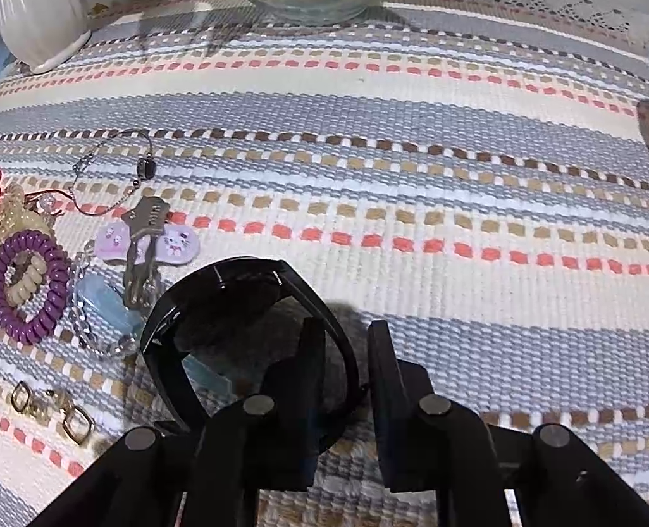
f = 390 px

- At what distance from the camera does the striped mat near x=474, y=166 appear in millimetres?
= 178
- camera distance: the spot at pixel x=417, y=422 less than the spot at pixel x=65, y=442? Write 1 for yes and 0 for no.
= 1
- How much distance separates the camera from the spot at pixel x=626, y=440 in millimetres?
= 110
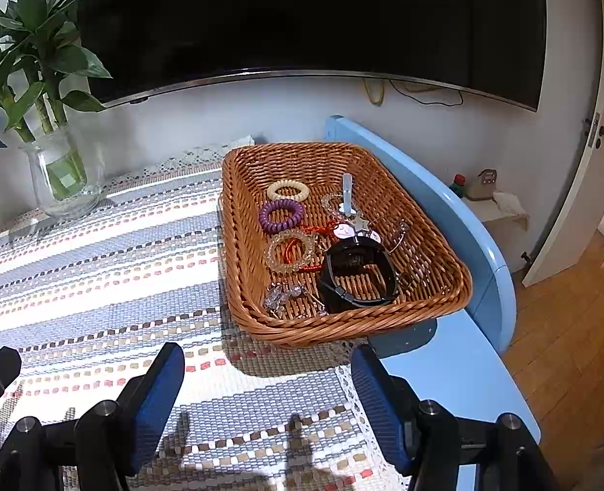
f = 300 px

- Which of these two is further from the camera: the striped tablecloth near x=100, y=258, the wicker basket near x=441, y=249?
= striped tablecloth
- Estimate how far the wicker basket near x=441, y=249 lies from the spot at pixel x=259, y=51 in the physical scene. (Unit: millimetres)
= 333
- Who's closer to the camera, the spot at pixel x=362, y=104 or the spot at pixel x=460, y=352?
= spot at pixel x=460, y=352
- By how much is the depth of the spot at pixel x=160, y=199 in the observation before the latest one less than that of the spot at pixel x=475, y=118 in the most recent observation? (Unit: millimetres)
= 479
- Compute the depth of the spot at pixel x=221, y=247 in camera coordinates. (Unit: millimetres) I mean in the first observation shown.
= 168
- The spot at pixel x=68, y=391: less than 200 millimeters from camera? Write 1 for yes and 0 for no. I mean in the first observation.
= 1
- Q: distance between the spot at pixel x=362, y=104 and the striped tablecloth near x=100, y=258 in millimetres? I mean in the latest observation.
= 536
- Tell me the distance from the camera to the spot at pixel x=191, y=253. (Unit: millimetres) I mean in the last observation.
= 328
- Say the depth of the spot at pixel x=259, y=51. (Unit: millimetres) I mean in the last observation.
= 345
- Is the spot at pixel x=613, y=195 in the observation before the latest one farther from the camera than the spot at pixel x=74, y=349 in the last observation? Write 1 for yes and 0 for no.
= 0
